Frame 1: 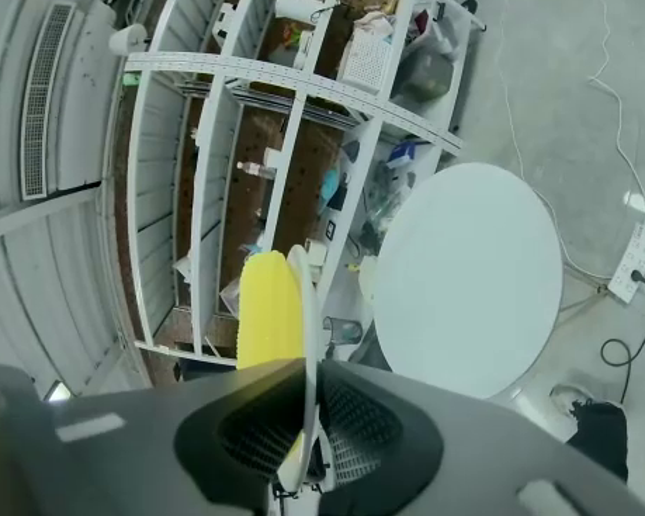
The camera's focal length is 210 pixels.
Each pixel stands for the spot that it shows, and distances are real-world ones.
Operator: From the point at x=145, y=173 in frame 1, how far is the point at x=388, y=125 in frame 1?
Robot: 170.8 cm
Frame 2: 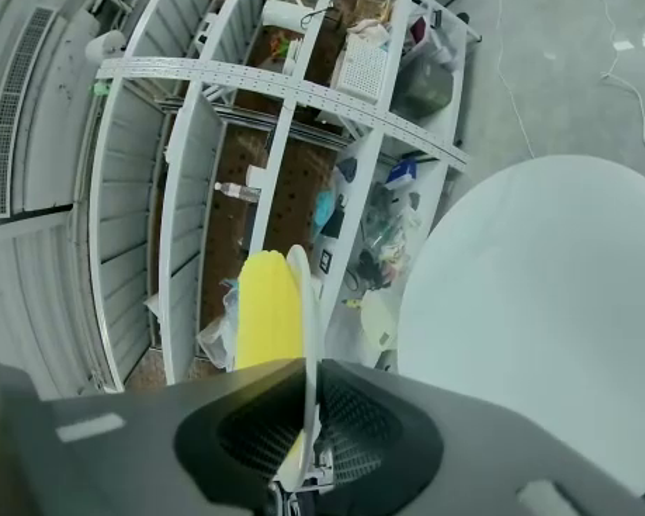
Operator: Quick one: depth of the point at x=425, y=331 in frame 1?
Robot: 41.6 cm
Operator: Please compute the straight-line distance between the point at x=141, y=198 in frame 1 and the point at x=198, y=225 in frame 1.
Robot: 46.3 cm
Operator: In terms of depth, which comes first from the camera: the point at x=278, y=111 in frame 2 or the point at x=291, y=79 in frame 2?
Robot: The point at x=291, y=79 in frame 2
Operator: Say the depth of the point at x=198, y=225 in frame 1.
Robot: 104.4 cm
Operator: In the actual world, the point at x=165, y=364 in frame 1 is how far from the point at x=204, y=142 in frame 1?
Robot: 289.8 cm
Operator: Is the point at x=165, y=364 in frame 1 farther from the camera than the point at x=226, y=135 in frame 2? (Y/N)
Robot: Y
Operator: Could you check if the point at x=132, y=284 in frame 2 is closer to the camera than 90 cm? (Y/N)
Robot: N
